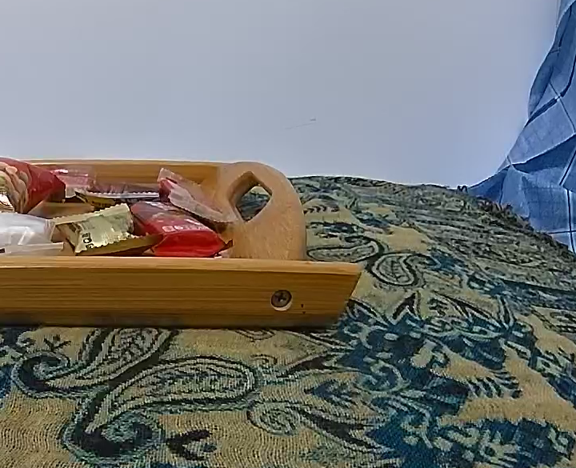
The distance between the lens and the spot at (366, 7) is 69.5 cm.
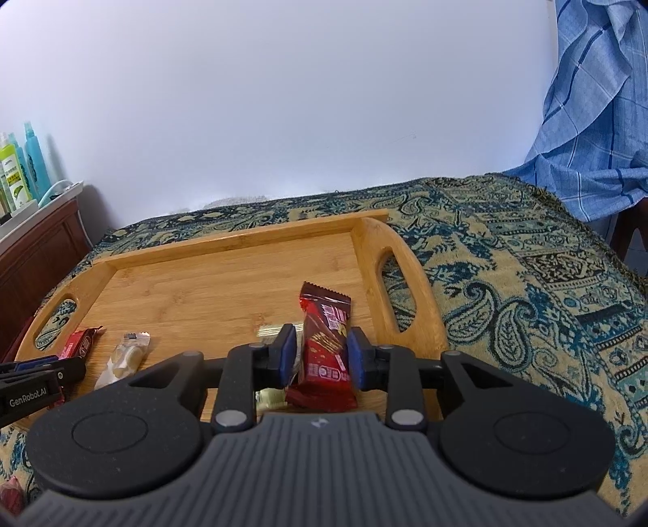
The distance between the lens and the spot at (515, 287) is 21.7 cm.
